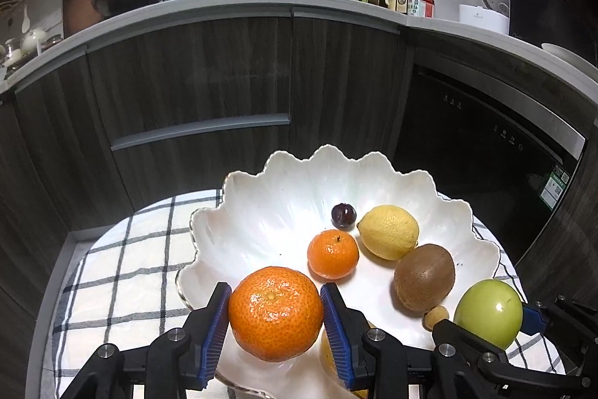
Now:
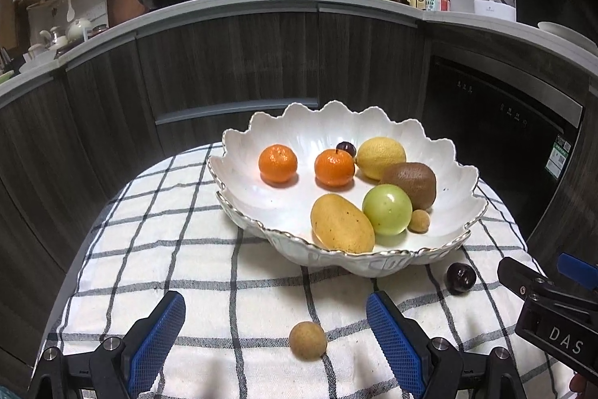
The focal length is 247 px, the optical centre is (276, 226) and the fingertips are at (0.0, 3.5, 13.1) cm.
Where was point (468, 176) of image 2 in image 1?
[487, 253]
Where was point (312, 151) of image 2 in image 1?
[301, 214]
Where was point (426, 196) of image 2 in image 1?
[445, 290]
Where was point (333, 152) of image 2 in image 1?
[333, 235]
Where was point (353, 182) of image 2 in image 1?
[355, 263]
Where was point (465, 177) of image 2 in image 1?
[483, 255]
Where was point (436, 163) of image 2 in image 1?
[449, 234]
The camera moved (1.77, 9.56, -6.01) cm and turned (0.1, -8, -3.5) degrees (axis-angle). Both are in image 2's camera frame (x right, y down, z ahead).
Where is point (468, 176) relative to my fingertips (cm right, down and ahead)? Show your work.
Same point in image 1: (487, 253)
Lens distortion: too large to triangulate
Estimated depth ≈ 20.4 cm
Right of the camera ≈ 20.9 cm
Down from the camera ≈ -5.4 cm
From the fingertips = (right, down, depth) − fingertips = (20.9, -5.4, 20.4) − (0.0, 3.5, 13.1) = (20.9, -8.9, 7.3) cm
Would the fingertips close on that exact spot? no
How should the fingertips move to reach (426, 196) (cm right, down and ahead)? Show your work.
Same point in image 1: (445, 290)
Lens distortion: too large to triangulate
Estimated depth ≈ 21.3 cm
Right of the camera ≈ 15.1 cm
Down from the camera ≈ -2.9 cm
From the fingertips = (right, down, depth) − fingertips = (15.1, -2.9, 21.3) − (0.0, 3.5, 13.1) = (15.1, -6.4, 8.2) cm
Would the fingertips close on that exact spot? no
